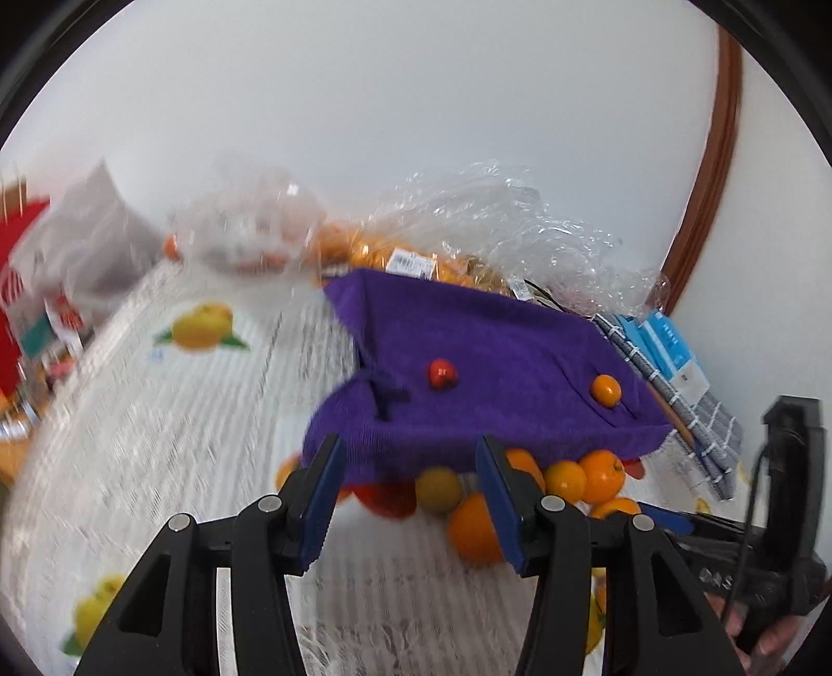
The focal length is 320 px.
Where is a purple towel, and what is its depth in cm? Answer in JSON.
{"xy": [494, 375], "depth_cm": 29.0}
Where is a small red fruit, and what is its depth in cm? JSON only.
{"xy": [442, 373], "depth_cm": 24.1}
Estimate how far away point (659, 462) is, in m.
0.26
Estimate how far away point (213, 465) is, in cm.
15.2
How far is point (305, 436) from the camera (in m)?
0.17
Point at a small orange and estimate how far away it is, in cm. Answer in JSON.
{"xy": [606, 390], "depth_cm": 29.2}
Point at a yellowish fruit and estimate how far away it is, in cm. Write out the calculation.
Location: (440, 489)
Endpoints: (415, 491), (464, 491)
Size in pixels = 464 - 415 = 49 px
Real size: about 2.7 cm
Distance from the camera = focal length * real size / size in pixels = 320 * 2.7 / 49 = 17.6 cm
